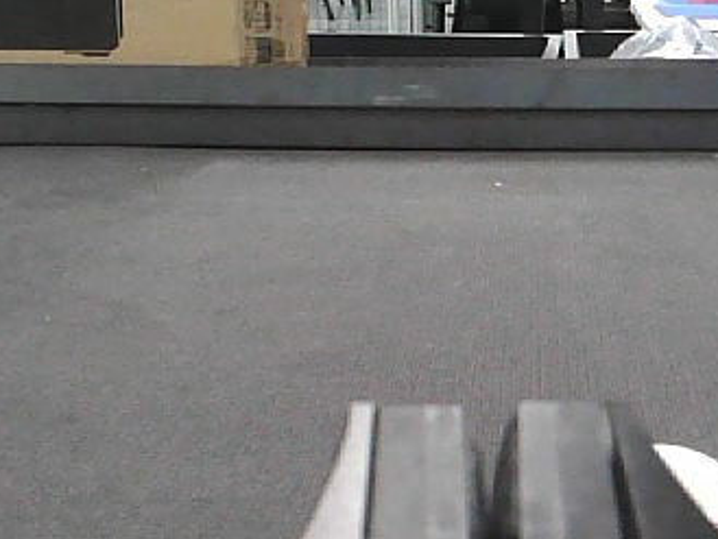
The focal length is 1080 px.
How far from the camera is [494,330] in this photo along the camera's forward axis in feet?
1.896

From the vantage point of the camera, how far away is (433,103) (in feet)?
3.204

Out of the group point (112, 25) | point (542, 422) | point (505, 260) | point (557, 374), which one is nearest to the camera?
point (542, 422)

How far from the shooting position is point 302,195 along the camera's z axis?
850 mm

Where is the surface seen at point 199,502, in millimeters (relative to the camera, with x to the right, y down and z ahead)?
(-59, 88, 431)

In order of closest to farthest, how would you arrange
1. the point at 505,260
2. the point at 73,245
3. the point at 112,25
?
the point at 505,260 → the point at 73,245 → the point at 112,25

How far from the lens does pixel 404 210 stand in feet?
2.625

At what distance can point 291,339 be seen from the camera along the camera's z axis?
582mm

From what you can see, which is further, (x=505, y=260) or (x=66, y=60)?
(x=66, y=60)

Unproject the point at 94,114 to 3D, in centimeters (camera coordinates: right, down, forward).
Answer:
(-24.2, -14.5, 103.1)

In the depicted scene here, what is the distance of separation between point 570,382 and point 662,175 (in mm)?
406

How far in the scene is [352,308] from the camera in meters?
0.619

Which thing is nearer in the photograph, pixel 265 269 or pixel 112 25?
pixel 265 269

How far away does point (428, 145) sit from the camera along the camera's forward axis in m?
0.992

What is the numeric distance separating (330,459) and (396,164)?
0.504 metres

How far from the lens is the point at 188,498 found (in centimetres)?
43.5

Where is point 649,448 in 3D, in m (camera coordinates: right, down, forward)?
(0.028, 0.018, 0.106)

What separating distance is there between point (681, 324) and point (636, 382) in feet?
0.271

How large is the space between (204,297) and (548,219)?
0.257 meters

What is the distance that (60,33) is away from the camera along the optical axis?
104.4 centimetres

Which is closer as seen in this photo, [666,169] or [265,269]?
[265,269]

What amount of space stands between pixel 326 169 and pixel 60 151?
10.63 inches

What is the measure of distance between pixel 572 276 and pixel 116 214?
1.150ft
